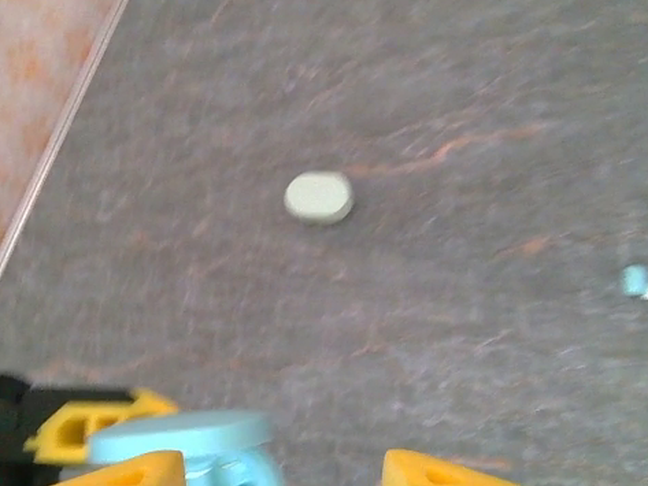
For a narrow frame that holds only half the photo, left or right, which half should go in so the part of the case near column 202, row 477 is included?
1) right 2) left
2
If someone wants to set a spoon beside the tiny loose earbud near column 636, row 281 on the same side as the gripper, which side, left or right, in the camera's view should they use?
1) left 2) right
1
